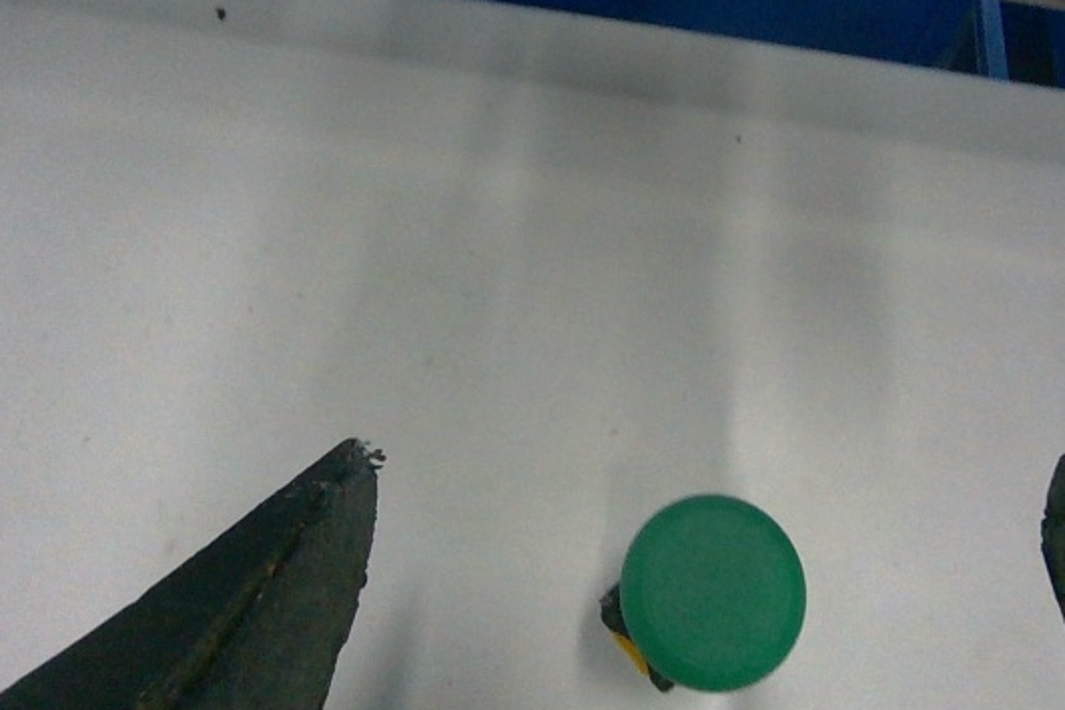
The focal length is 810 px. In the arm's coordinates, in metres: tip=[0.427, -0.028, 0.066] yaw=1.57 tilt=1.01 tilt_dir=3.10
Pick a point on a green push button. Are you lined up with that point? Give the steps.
Green push button: pixel (713, 590)
Spot straight below the gripper: (655, 551)
Offset right in the picture: about 0.011 m
Offset up in the picture: about -0.007 m
Picture right, in the arm's axes = (cos(yaw), sin(yaw)) = (cos(1.57), sin(1.57)) = (0.001, 1.000)
Picture up, in the arm's axes = (-sin(yaw), cos(yaw)) = (-1.000, 0.001)
Move = offset right * picture right + offset up * picture up = 0.011 * (0.001, 1.000) + (-0.007) * (-1.000, 0.001) = (0.007, 0.011) m
New position = tip + move = (0.427, -0.028) + (0.007, 0.011) = (0.434, -0.017) m
Distance to move = sqrt(0.007^2 + 0.011^2) = 0.013 m
Lined up (within 0.02 m)? 0.013 < 0.02, so yes
